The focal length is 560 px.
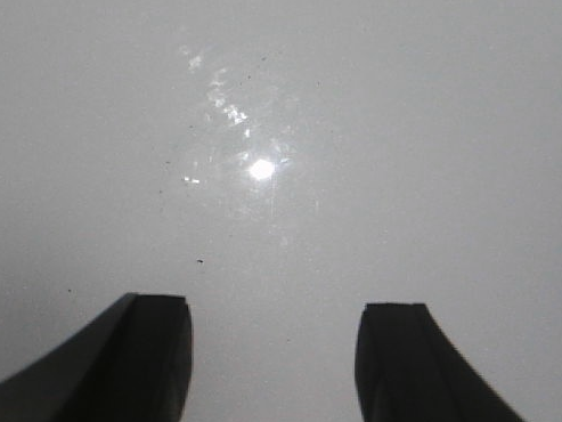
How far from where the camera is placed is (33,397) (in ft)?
0.25

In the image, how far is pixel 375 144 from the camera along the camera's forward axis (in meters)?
0.35

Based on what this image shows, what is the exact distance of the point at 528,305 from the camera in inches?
11.83

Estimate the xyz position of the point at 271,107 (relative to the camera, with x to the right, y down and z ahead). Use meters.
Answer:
(-0.006, -0.067, 0.364)

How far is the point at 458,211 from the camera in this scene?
1.069 ft

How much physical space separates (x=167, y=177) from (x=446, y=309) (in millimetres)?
181

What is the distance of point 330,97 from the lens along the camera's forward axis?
365mm

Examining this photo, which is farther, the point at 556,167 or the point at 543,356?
the point at 556,167

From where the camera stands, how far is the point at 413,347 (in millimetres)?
98

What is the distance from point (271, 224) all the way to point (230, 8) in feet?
0.57

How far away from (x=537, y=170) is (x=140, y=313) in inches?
11.53

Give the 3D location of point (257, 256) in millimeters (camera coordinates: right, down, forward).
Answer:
(-14, 26, 320)

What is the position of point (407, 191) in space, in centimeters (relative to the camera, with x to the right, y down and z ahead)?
(7.5, -1.2, 33.3)

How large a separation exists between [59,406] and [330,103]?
310 mm

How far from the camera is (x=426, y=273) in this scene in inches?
12.24

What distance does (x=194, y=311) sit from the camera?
0.31 m

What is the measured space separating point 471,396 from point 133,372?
0.05m

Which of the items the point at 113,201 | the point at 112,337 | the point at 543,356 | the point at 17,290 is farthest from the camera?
the point at 113,201

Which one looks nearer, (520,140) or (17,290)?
(17,290)

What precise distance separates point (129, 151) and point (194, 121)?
0.149 feet

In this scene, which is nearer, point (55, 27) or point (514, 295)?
point (514, 295)

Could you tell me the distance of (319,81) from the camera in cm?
37.1

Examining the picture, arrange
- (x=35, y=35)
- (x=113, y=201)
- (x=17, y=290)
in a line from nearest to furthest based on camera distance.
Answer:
1. (x=17, y=290)
2. (x=113, y=201)
3. (x=35, y=35)
